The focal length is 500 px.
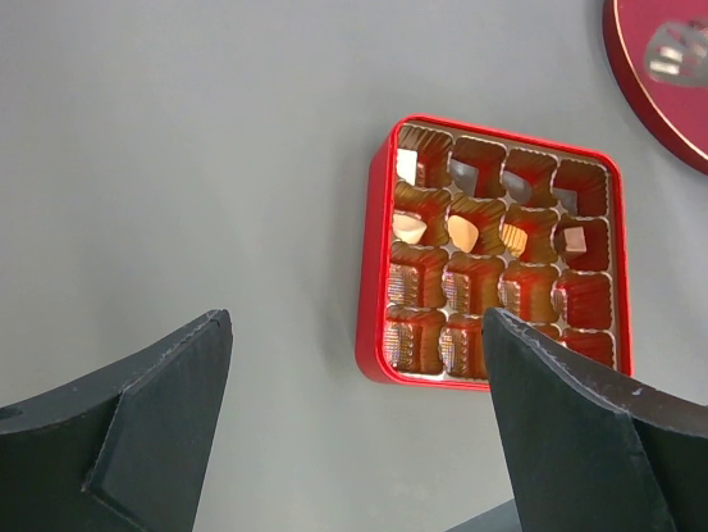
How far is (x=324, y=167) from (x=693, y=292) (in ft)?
1.133

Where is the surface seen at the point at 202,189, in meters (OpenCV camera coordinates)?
(-0.107, -0.055, 0.353)

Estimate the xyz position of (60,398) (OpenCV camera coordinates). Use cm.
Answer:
(-4.9, 2.2, 8.4)

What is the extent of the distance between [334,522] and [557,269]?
0.760ft

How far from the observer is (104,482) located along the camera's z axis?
0.077 metres

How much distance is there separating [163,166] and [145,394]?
0.291 m

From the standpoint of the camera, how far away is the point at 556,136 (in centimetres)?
44.0

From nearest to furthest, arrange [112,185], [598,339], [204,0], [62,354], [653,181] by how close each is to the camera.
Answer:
[62,354] → [112,185] → [598,339] → [204,0] → [653,181]

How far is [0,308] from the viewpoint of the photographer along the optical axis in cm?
30.7

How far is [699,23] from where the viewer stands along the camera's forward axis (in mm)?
507

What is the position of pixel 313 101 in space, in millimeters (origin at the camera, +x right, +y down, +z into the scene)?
(-32, -128, 389)

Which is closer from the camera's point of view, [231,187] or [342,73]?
[231,187]

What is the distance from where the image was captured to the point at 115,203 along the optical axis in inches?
13.26

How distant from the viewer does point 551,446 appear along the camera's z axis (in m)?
0.096

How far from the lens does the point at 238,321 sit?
34.1 centimetres

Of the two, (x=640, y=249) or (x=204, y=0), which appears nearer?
(x=204, y=0)

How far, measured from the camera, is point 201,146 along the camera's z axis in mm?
359

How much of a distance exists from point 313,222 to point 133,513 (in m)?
0.291

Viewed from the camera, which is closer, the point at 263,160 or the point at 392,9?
the point at 263,160

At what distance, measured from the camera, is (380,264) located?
1.068 ft

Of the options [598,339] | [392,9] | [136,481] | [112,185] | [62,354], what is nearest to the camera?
[136,481]

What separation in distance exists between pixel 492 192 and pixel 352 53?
6.37 inches

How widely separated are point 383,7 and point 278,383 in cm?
32.2
